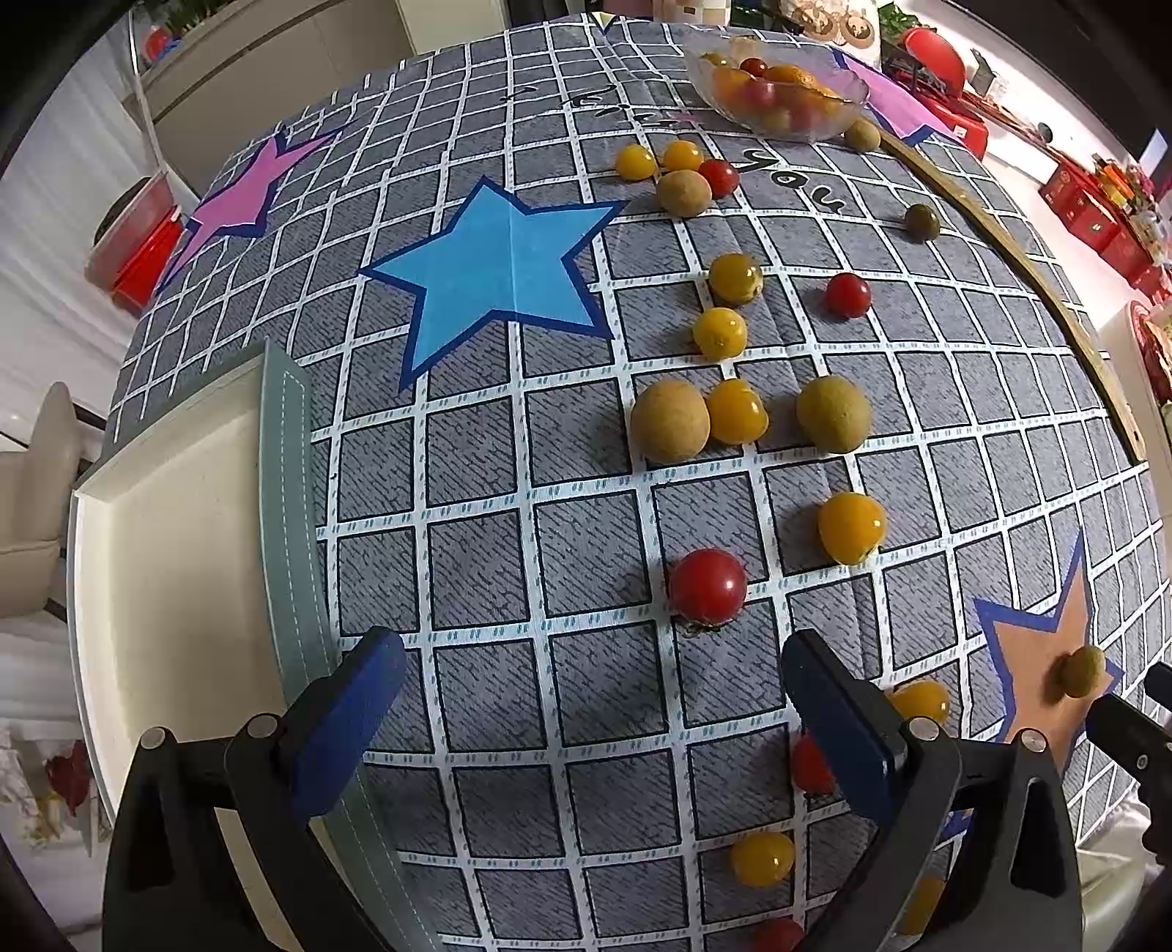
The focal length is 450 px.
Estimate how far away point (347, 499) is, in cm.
15.7
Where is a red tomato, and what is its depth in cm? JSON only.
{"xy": [707, 588], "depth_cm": 12.2}
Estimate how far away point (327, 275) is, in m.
0.193
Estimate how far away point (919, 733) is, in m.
0.058
